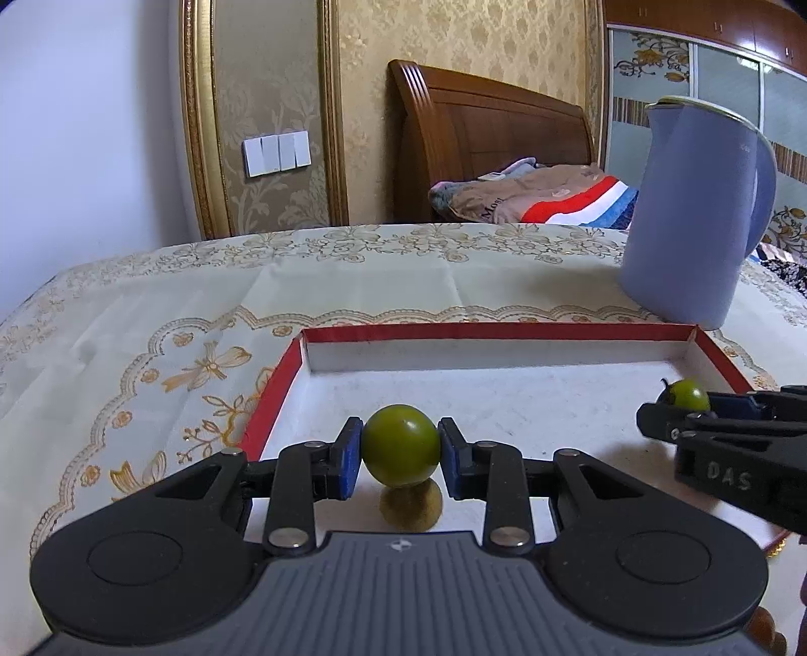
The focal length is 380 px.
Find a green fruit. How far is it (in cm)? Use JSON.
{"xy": [399, 438], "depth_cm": 13.1}
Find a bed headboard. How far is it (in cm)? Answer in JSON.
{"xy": [466, 126], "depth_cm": 114.2}
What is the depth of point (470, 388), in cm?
24.1
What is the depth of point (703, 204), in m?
0.257
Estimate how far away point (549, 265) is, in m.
0.416
